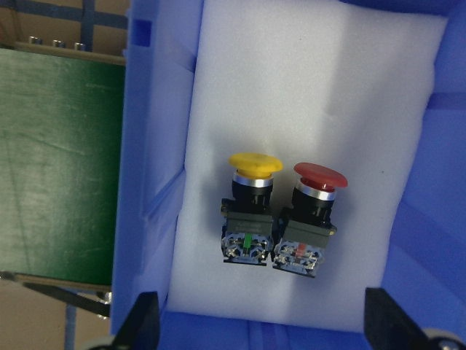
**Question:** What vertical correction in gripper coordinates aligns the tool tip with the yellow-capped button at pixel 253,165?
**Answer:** The TCP, moving up or down in the gripper frame to center on the yellow-capped button at pixel 253,165, needs to go 56 millimeters up.

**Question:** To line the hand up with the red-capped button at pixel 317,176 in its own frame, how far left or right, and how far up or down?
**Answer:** Aligning the claw with the red-capped button at pixel 317,176 in the gripper frame takes 43 millimeters right and 49 millimeters up.

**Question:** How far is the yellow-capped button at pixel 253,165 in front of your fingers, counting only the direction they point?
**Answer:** 75 millimeters forward.

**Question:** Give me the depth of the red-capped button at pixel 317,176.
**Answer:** I'd estimate 225 millimeters.

